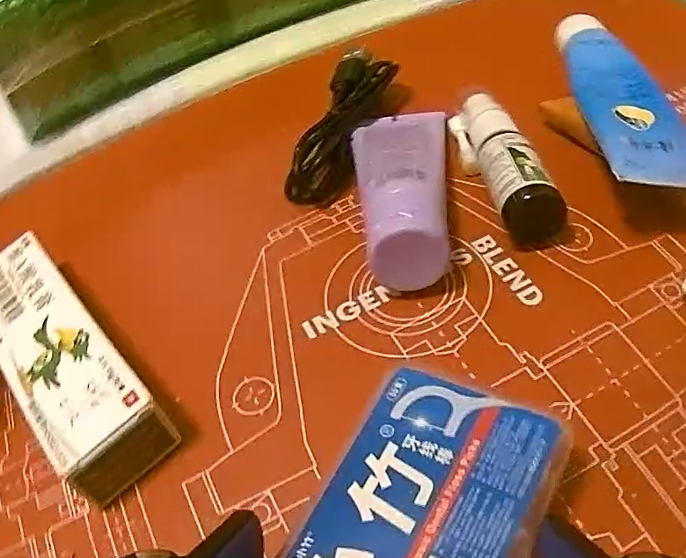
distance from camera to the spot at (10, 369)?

216 millimetres

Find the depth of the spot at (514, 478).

139 millimetres

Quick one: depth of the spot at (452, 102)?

314 millimetres

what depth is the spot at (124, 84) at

366 millimetres

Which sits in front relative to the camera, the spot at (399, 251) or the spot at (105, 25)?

the spot at (399, 251)

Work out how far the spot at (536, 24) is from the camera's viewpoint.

357 millimetres

